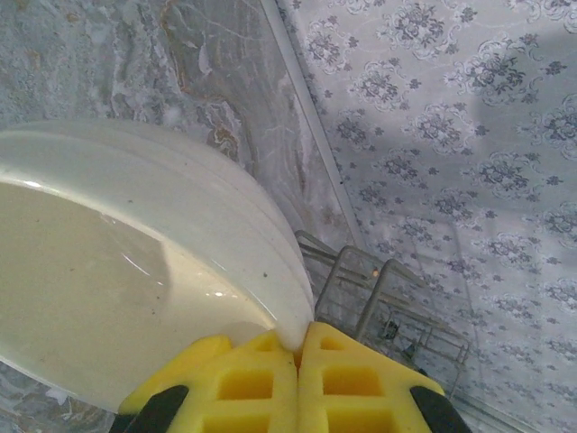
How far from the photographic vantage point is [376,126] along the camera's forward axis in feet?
1.523

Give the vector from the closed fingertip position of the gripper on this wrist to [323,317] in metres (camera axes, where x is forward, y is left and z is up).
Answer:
(0.481, -0.048, -0.127)

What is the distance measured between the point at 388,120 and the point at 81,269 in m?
0.398

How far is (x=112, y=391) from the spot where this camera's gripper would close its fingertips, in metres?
0.084

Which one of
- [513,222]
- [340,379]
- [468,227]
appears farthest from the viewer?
[468,227]

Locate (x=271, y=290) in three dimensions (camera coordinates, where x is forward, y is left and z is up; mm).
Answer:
(78, 5, -16)

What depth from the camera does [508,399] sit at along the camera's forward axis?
2.211 feet

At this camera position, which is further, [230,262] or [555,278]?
[555,278]

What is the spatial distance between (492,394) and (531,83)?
639 millimetres

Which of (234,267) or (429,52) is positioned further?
(429,52)

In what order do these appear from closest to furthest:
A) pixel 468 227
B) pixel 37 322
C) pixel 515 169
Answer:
pixel 37 322 < pixel 515 169 < pixel 468 227

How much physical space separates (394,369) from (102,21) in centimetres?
36.3

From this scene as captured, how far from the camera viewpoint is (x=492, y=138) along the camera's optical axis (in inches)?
14.60

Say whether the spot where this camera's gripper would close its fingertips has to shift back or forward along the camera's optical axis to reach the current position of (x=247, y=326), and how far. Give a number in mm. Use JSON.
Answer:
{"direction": "forward", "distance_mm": 38}

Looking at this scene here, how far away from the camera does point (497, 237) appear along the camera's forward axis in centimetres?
44.9

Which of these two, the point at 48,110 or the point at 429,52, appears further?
the point at 429,52

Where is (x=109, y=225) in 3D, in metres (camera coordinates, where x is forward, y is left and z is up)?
(0.133, 0.069, -0.003)

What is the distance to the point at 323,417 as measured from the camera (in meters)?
0.054

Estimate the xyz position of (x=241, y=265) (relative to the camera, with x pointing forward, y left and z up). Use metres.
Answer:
(0.074, 0.011, -0.010)

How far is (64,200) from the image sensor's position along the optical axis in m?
0.118

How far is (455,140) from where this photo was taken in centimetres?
40.1

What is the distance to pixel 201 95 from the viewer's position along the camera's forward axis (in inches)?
14.92

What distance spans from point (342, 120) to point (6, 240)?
0.443 m

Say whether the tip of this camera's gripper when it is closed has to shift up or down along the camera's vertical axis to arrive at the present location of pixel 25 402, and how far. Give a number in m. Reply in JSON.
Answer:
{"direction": "down", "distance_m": 0.133}

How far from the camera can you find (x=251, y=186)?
96 mm

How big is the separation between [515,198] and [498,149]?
0.065 m

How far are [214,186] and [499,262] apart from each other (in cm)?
49.5
